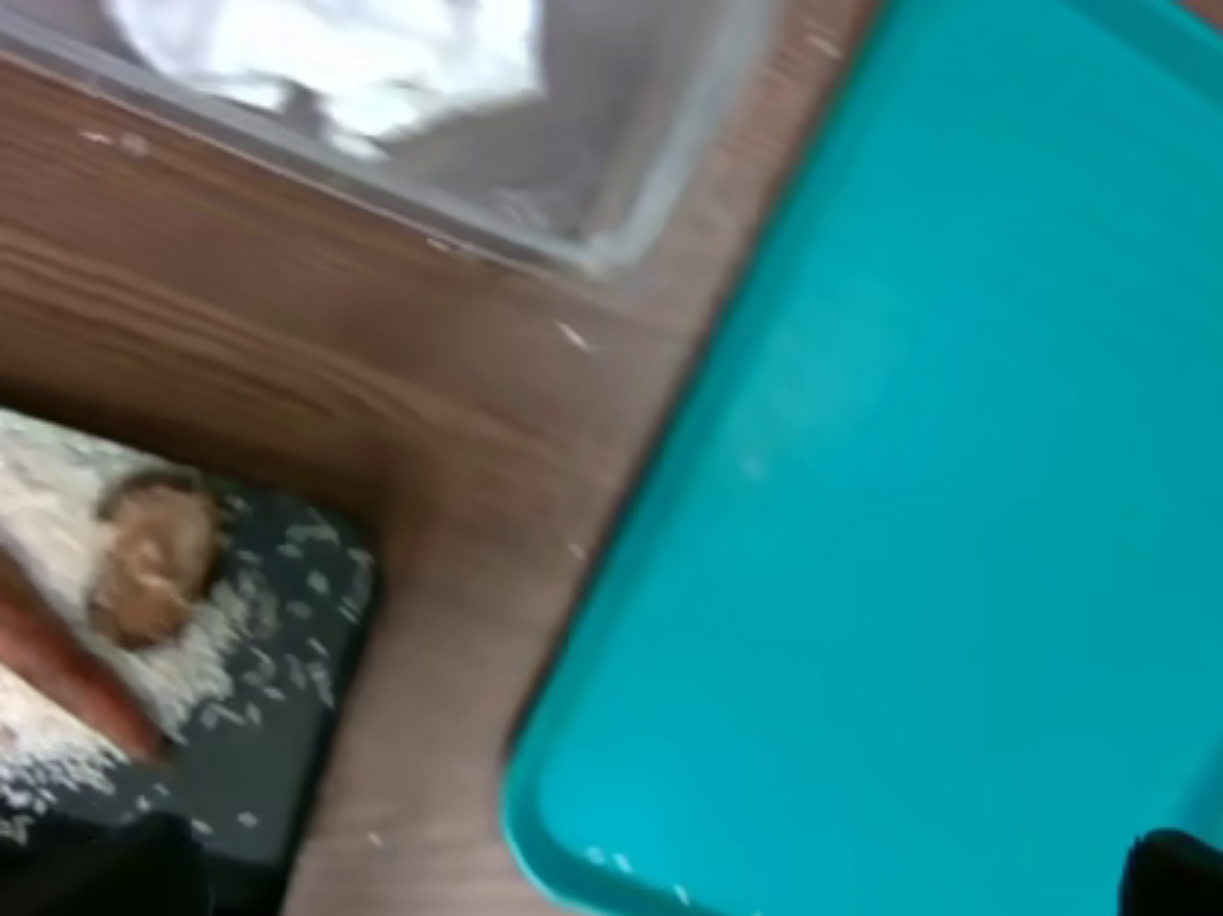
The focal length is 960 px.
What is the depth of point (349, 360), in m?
0.351
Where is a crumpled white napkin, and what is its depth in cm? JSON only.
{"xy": [343, 51], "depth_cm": 30.6}
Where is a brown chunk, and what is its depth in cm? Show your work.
Location: (151, 555)
Edge pixels: (139, 648), (172, 477)
Size in the image = √((172 - 139)² + (648 - 477)²) = 174 px
Actual size ≈ 6.2 cm
Distance = focal length × actual size / size in the image = 960 × 6.2 / 174 = 34.2 cm
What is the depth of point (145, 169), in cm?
33.0
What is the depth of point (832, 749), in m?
0.404
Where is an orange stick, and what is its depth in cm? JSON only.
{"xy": [19, 625], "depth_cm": 33.0}
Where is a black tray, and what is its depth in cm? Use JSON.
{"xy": [296, 767], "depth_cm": 37.4}
